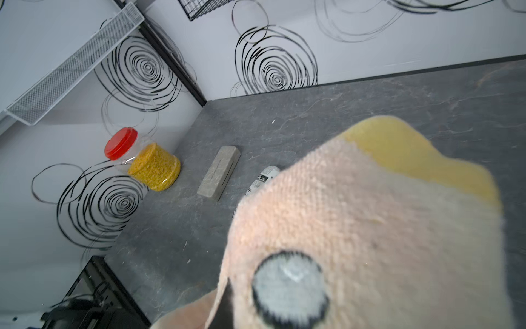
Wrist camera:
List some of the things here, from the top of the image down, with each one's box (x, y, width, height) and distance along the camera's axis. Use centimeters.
white mesh shelf: [5, 2, 139, 124]; 57.0 cm
plastic jar with red lid: [104, 127, 77, 64]; 56.2 cm
gray rectangular block: [197, 146, 43, 55]; 52.2 cm

